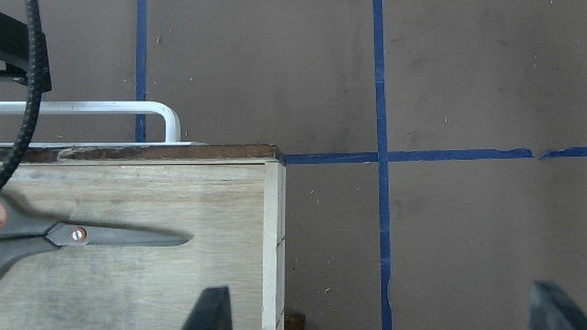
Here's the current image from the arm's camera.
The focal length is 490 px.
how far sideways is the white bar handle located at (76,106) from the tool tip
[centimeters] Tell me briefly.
Should be 20.2cm to the left.

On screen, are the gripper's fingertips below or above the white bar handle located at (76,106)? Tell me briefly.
The gripper's fingertips appear below the white bar handle located at (76,106) in the photo.

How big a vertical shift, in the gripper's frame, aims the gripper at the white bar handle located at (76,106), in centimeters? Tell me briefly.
Nudge it 4.7cm up.

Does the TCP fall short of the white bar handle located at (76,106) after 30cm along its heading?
No

